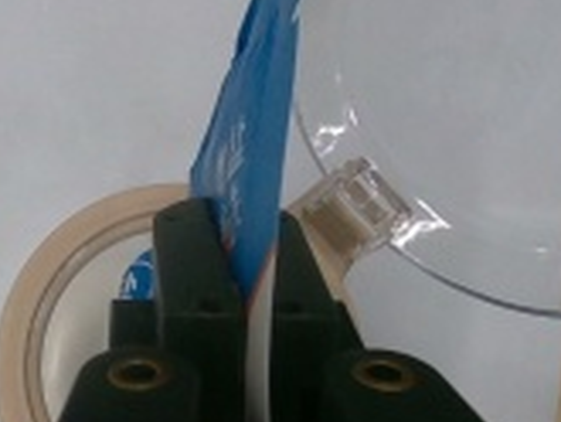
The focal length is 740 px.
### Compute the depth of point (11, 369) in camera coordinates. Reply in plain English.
The range from the camera to point (11, 369) is 141 millimeters.

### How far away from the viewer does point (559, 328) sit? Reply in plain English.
Point (559, 328) is at a depth of 296 millimeters.

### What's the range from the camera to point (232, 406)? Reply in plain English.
Point (232, 406) is at a depth of 86 millimeters.

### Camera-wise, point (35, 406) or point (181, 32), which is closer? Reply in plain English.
Comparing how far point (35, 406) and point (181, 32) are from the camera, the nearer is point (35, 406).

